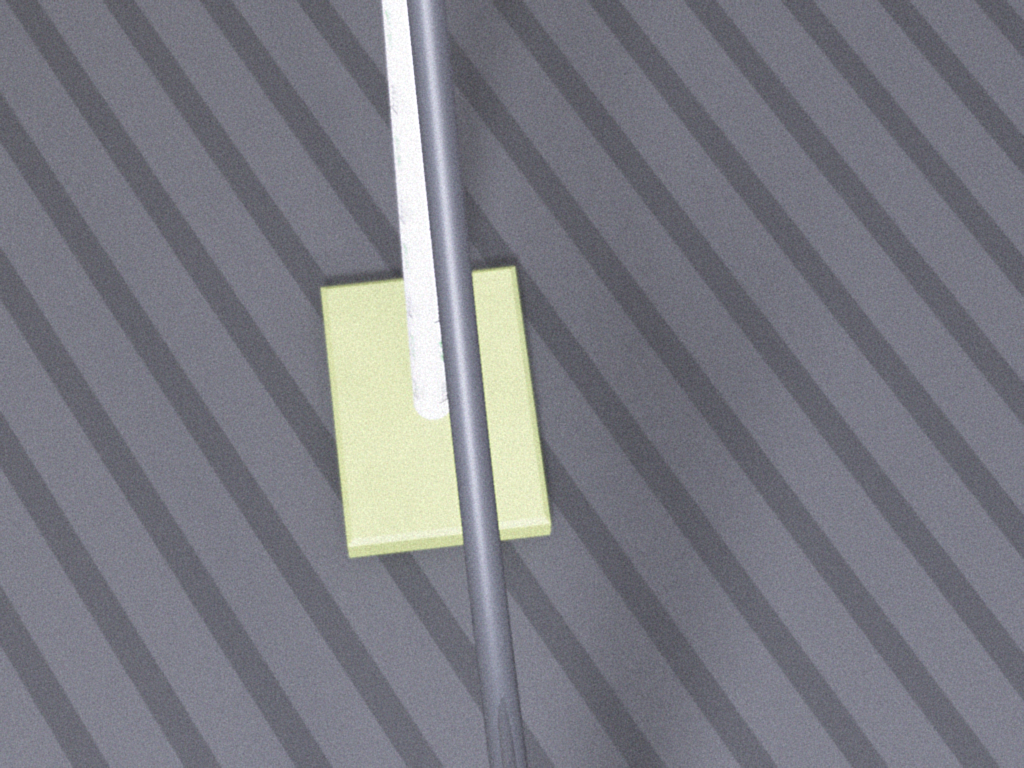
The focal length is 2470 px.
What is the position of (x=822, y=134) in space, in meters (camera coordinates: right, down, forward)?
(0.120, -0.096, 0.953)

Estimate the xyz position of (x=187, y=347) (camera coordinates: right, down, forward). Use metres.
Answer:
(-0.120, -0.013, 0.915)

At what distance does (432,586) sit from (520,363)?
3.44 inches

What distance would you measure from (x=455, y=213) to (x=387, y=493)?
1.114 feet

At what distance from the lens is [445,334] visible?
55.4 cm

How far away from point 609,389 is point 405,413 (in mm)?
77

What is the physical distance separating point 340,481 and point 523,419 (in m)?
0.07

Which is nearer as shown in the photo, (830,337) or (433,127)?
(433,127)

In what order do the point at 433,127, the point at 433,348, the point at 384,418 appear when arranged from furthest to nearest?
1. the point at 384,418
2. the point at 433,348
3. the point at 433,127

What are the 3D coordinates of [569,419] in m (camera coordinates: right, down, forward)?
(0.021, 0.013, 0.904)

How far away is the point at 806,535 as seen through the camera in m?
0.89

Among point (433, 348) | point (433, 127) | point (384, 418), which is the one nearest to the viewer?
point (433, 127)

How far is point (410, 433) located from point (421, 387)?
0.03 metres

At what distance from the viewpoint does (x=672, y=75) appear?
963mm

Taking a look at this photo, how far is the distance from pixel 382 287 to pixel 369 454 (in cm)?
6.6

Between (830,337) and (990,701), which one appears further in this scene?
(830,337)

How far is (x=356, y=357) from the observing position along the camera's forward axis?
897 mm

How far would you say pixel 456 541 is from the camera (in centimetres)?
87.9

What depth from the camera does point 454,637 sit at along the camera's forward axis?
870mm

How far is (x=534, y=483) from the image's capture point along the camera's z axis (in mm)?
878

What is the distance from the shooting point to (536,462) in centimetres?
88.1

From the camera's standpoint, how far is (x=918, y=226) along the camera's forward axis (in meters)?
0.94

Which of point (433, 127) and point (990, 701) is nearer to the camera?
point (433, 127)
